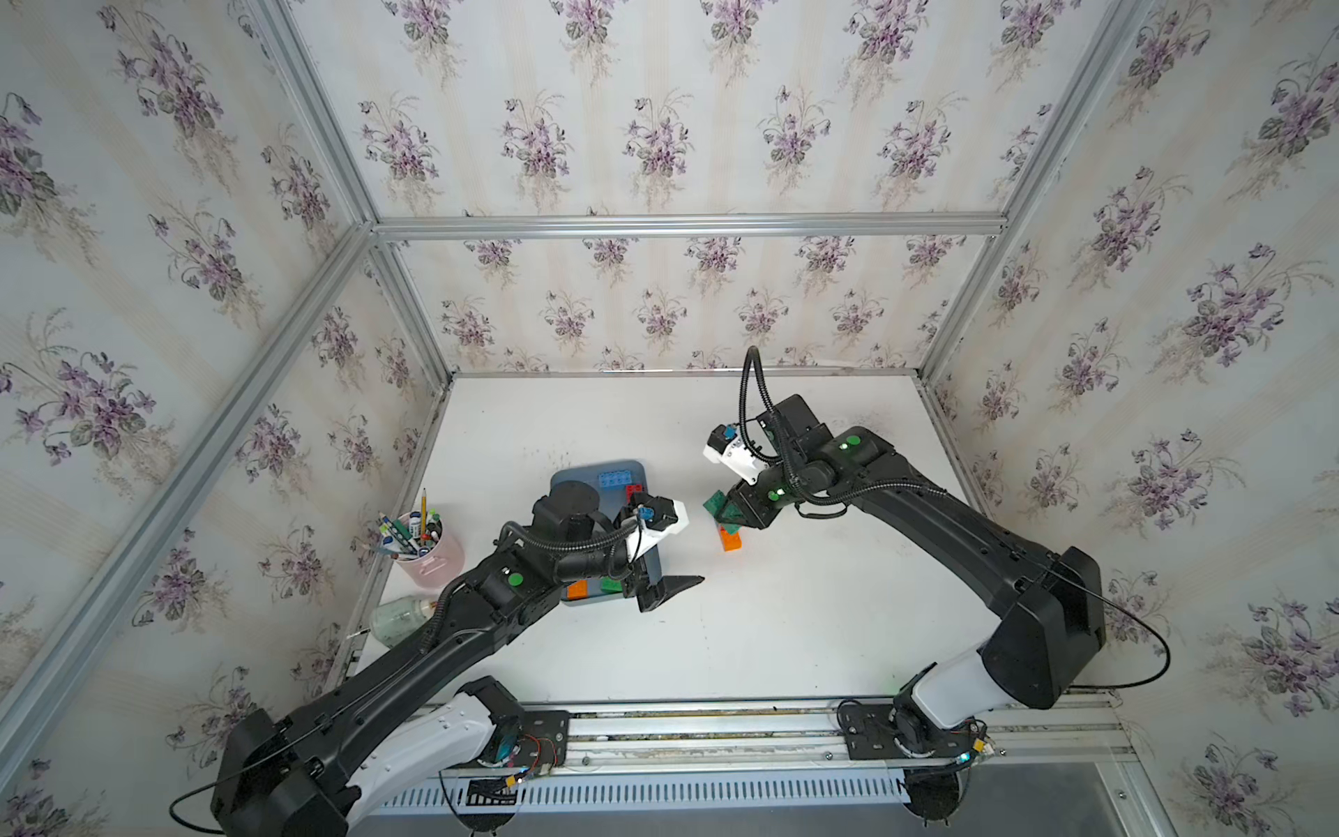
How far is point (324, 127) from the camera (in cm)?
81.1
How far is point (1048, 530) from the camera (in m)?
0.909
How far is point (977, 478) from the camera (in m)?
1.106
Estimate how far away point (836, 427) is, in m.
1.139
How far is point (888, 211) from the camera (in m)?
0.985
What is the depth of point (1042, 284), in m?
0.926
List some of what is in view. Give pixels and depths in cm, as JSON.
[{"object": "white slotted cable duct", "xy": [475, 794], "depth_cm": 72.8}, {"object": "pen cup with pens", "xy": [425, 549], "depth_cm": 82.1}]
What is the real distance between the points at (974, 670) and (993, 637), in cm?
9.1
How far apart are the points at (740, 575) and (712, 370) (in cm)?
54.4
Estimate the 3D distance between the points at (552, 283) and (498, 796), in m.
0.916
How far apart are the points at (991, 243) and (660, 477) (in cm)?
80.0
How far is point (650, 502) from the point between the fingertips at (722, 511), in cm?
16.4
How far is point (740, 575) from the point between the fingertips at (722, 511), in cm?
19.8
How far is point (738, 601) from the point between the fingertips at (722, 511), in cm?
20.1
